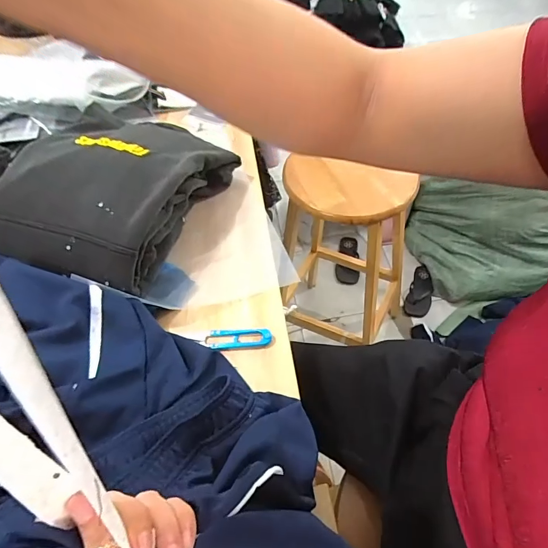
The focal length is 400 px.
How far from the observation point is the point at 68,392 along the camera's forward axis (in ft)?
1.275

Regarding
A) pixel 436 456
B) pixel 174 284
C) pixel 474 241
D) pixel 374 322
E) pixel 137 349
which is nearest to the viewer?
pixel 436 456

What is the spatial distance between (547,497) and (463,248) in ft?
4.412

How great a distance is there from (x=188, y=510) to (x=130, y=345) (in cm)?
25.2

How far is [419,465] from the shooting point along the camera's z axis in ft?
1.249

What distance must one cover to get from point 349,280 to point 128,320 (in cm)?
112.0

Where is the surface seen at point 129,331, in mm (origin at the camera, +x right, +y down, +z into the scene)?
(-165, 69, 473)

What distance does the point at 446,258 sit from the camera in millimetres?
1420

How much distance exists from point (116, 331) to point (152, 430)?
0.129 m

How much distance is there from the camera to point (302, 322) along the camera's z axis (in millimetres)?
1162

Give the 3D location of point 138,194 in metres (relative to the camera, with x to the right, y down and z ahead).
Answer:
(-0.173, -0.100, 0.543)

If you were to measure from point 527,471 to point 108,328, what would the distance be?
1.398 ft

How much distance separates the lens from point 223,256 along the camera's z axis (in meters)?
0.595

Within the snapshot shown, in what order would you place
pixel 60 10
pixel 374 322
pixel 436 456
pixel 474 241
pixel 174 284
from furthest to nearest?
1. pixel 474 241
2. pixel 374 322
3. pixel 174 284
4. pixel 436 456
5. pixel 60 10

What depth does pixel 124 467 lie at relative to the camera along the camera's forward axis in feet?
1.168

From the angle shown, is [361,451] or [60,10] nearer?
[60,10]

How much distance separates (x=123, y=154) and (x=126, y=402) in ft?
1.170

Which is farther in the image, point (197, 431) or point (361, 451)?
point (361, 451)

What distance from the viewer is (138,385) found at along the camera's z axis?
1.422 ft

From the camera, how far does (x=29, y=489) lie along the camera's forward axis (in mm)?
193

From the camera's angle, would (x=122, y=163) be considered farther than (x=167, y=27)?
Yes

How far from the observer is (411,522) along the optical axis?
348mm

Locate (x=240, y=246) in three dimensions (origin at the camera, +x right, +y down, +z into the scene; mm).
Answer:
(-47, -39, 606)
